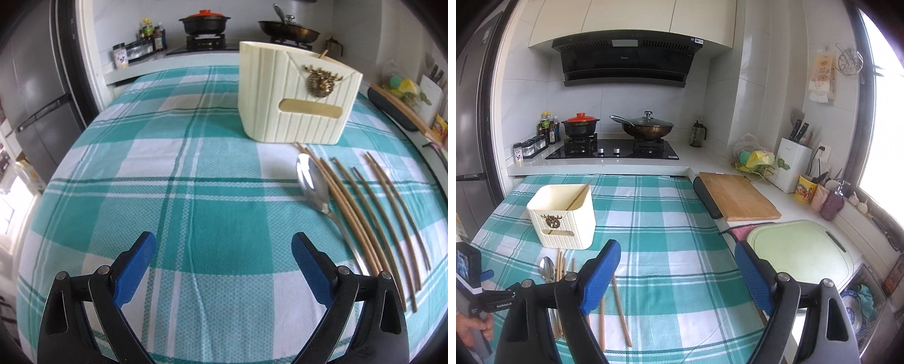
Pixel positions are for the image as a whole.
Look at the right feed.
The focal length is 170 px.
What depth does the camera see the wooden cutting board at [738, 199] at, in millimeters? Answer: 549
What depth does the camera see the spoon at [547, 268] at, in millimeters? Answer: 284
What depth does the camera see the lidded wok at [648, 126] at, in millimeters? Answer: 851
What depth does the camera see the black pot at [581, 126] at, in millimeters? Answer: 826
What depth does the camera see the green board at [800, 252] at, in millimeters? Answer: 351
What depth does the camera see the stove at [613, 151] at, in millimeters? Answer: 901
